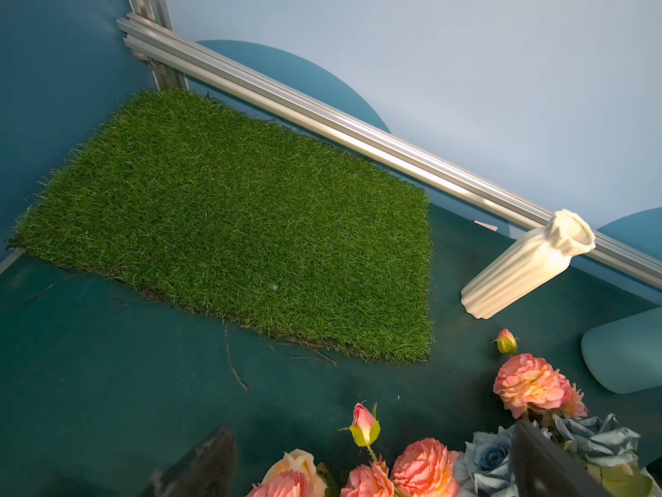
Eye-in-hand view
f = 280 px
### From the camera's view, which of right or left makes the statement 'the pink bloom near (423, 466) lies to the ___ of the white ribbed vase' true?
left

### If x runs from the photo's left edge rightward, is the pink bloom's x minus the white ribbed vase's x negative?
yes

